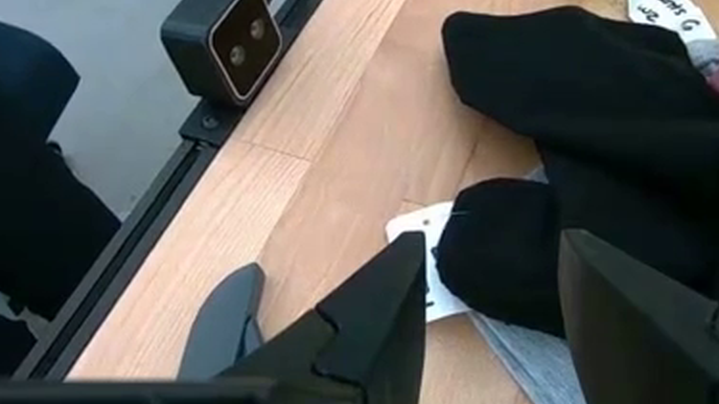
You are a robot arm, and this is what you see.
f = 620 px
How much farther away does the point at (704, 60) sit than the point at (443, 282) (mm)? No need to be exact. Tell me briefly. Answer: Around 38mm deeper.
How long would a straight line from the point at (654, 50) to the point at (564, 119) be (mm)? No need to be exact. Tell me briefly. Answer: Around 71mm, point to point.
Looking at this photo, what's the depth of the point at (171, 92) (mm)? No need to be exact. Tell me briefly. Answer: I'd say 1449mm.
